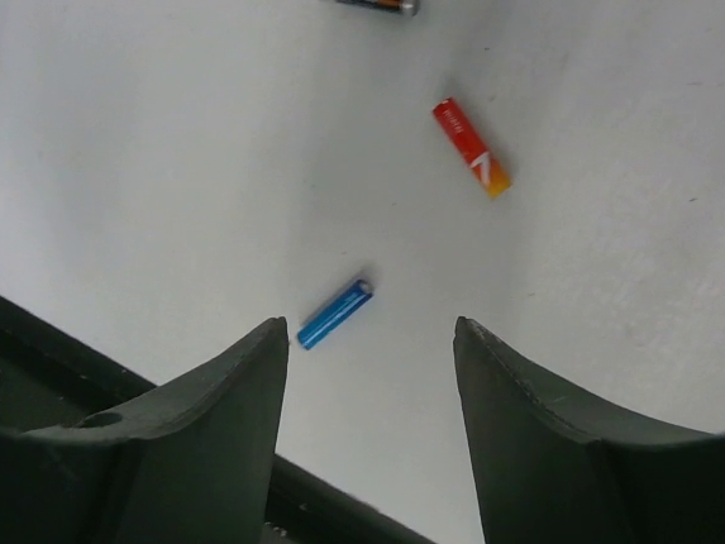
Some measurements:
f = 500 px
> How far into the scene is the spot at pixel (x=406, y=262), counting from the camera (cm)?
21.8 centimetres
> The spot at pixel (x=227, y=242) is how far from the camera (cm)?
24.8 centimetres
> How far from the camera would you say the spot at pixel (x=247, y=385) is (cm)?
10.5 centimetres
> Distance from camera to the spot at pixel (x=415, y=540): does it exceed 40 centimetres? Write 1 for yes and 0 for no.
0
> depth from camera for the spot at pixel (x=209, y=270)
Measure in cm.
25.5 centimetres
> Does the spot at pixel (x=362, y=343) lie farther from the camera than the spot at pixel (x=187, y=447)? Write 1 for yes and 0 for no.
1
